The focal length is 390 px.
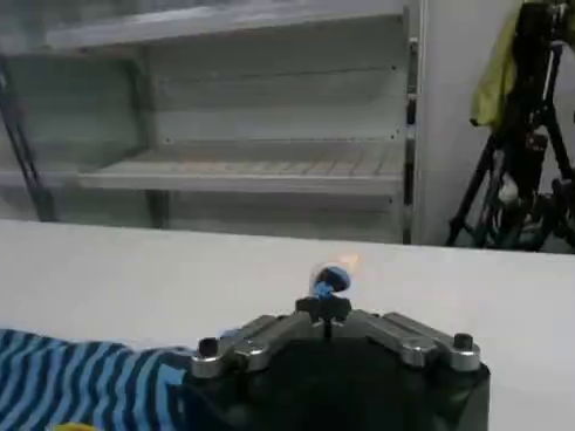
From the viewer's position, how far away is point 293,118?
1.240 metres

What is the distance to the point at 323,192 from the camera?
88.8 cm

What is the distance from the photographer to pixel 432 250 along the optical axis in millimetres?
408

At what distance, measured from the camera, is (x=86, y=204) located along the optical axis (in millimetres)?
1193

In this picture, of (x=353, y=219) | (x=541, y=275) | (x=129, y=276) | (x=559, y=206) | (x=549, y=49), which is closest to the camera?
(x=541, y=275)

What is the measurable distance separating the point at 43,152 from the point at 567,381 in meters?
1.198

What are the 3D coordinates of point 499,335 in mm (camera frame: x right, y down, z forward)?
(158, 89, 276)

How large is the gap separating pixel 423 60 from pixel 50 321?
1132 millimetres

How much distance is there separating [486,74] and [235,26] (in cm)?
56.6

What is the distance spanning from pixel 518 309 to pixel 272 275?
223 mm

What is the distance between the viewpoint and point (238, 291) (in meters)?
0.374

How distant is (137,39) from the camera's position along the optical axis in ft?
3.068

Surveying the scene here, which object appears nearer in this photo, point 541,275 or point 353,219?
point 541,275

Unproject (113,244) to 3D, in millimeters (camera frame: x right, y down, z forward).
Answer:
(-222, 37, 509)

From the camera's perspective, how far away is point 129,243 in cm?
50.7

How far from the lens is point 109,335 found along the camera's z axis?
33.1 centimetres

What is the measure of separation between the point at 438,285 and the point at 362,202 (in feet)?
2.954

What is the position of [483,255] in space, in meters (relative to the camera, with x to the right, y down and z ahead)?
(0.201, 0.041, 0.385)

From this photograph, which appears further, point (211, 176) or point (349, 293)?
point (211, 176)

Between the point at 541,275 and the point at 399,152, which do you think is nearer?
the point at 541,275

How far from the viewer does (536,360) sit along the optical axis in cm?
24.9

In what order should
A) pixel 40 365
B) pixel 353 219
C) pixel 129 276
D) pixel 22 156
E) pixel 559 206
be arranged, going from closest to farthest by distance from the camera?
1. pixel 40 365
2. pixel 129 276
3. pixel 559 206
4. pixel 22 156
5. pixel 353 219
